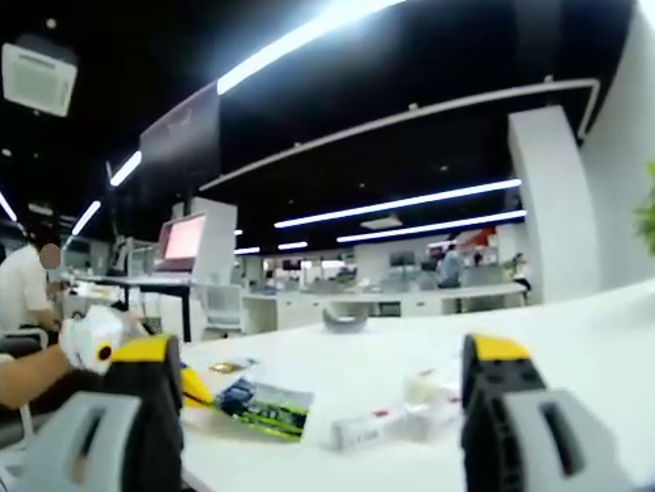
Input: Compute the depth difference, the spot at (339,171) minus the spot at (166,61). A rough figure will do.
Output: Something like 2.6 metres.
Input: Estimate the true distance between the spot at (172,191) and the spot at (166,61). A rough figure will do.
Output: My estimate is 1.9 metres.
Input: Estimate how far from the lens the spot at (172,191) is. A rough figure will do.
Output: Somewhere near 0.9 metres.
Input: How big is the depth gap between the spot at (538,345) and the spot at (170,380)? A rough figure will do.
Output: It's 0.3 metres deeper.
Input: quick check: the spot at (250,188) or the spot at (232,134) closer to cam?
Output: Closer: the spot at (232,134)
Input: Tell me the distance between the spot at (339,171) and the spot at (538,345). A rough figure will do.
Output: ~4.2 metres
